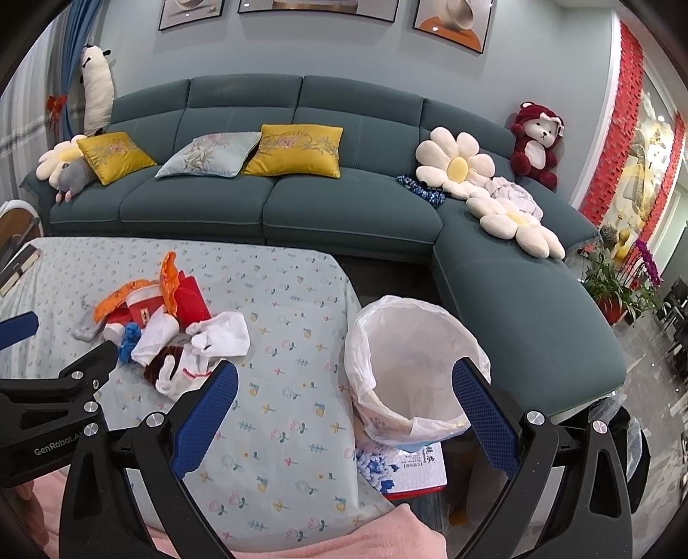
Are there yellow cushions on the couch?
Yes, there are yellow cushions on the couch.
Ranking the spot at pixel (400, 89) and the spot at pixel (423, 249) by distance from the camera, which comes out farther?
spot at pixel (400, 89)
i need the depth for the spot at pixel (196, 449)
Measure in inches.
2.7
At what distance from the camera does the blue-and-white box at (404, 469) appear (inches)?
19.1
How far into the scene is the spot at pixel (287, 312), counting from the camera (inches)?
18.4
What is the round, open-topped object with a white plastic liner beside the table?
It is a trash bin lined with a white bag.
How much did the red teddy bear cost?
I can't tell from the photo how much the red teddy bear cost.
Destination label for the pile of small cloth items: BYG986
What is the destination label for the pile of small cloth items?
The destination label for the pile of small cloth items is BYG986.
